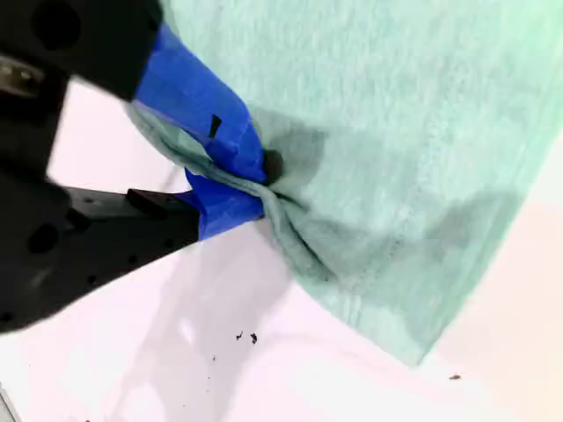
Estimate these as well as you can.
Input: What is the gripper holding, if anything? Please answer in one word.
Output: Fabric
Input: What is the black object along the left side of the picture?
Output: It is part of a robotic or hand-held gripper.
Input: What distance separates the mint fabric at (387, 149) from the camera? Answer in inches.
Output: 4.2 inches
Input: distance the mint fabric at (387, 149) and the spot at pixel (471, 269)
Answer in inches.
Output: 1.6 inches
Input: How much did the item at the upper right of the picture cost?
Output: The photo does not show its price, so I cannot tell.
